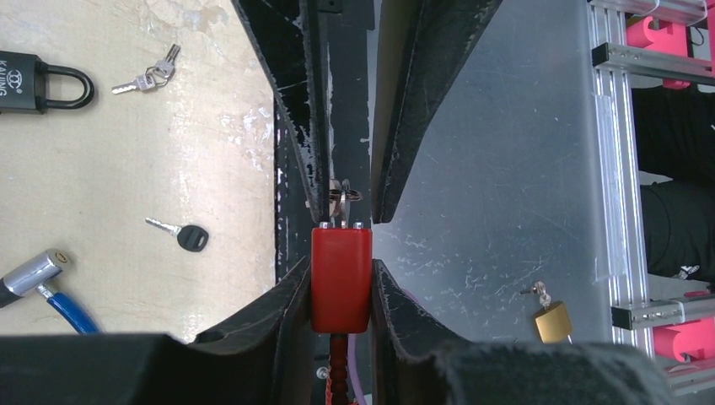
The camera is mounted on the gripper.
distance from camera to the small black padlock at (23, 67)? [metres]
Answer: 0.323 metres.
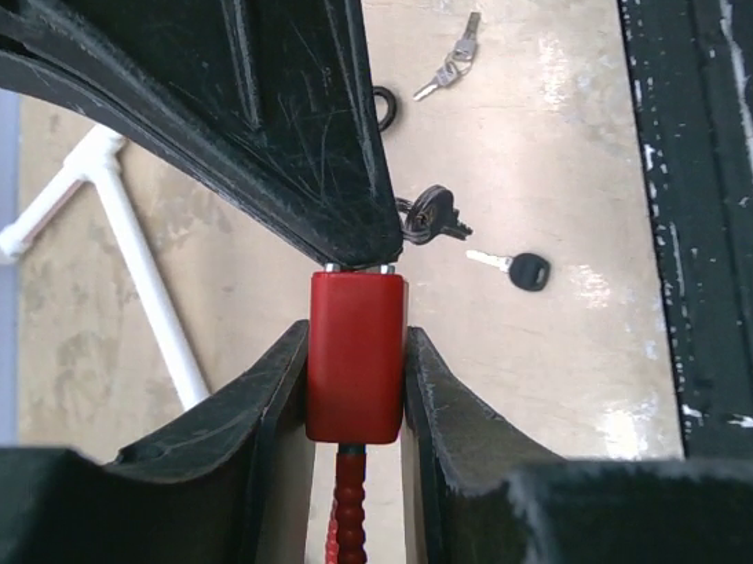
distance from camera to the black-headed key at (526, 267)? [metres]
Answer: 0.426 metres.
